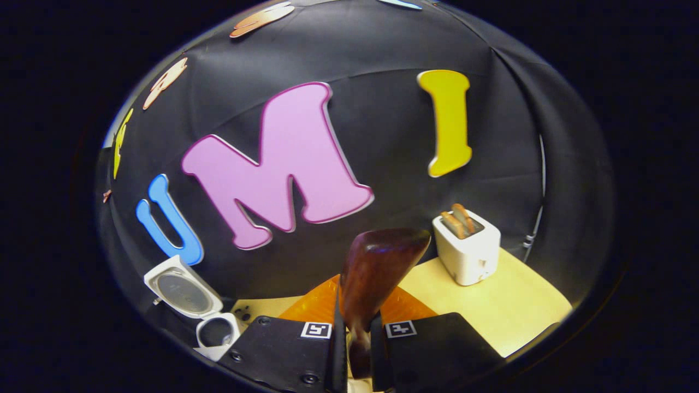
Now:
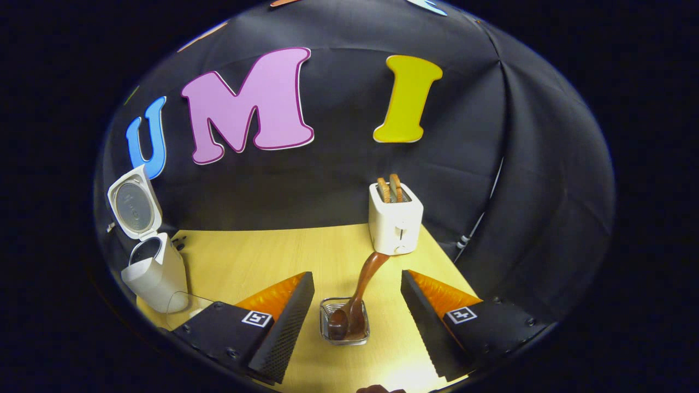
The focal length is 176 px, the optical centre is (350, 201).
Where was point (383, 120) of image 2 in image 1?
[435, 152]
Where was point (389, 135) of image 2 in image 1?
[443, 166]
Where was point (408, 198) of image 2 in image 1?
[481, 226]
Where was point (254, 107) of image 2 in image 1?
[289, 176]
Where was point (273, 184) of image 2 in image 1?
[339, 250]
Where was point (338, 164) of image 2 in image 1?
[403, 212]
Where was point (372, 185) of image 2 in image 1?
[436, 220]
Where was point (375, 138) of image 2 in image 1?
[432, 175]
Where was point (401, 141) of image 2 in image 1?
[455, 168]
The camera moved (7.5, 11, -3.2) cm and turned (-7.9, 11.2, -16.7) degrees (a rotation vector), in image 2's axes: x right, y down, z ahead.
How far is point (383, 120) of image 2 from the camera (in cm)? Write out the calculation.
Match in image 1: (435, 152)
Lens distortion: too large to triangulate
Depth ≈ 40.8 cm
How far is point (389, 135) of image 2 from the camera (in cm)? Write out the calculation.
Match in image 1: (443, 166)
Lens distortion: too large to triangulate
Depth ≈ 44.5 cm
